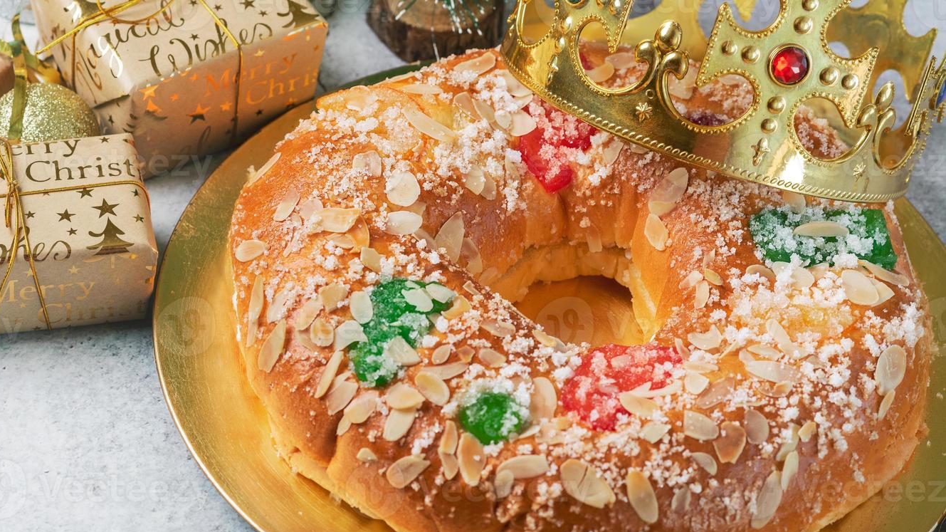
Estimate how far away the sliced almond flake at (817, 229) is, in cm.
71.5
